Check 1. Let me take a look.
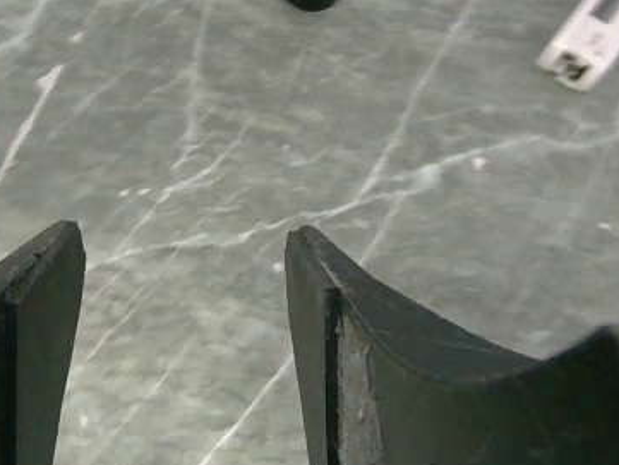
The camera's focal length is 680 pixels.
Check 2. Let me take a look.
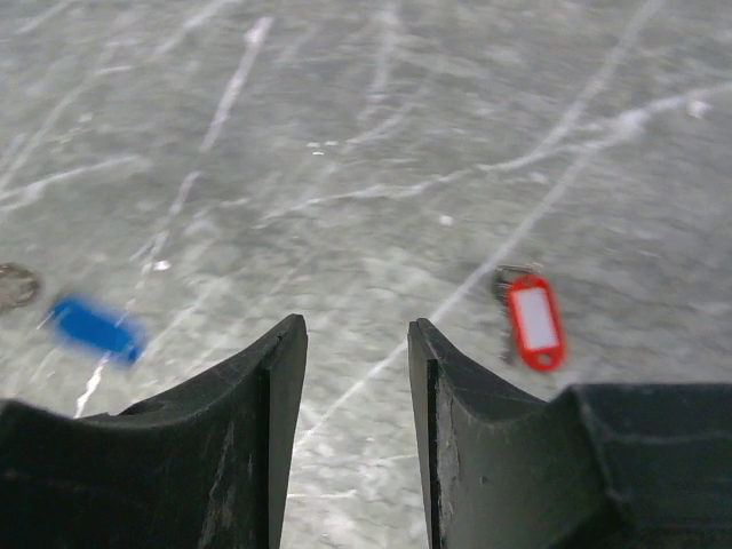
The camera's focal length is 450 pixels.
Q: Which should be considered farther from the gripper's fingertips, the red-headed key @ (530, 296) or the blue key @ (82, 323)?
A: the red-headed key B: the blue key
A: B: the blue key
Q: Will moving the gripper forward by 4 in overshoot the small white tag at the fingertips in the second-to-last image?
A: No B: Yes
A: A: No
